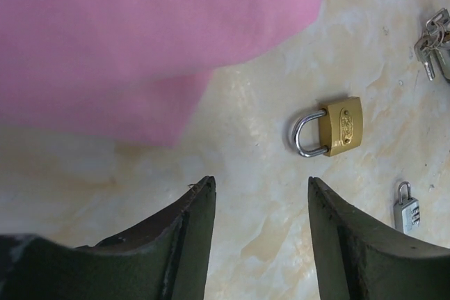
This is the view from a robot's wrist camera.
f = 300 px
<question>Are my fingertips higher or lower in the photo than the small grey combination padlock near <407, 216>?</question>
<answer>higher</answer>
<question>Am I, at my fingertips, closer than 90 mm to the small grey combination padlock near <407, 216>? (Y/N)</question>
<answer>N</answer>
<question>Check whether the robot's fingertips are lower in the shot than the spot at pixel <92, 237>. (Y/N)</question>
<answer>N</answer>
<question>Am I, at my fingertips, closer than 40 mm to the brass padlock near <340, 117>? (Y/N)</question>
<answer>N</answer>
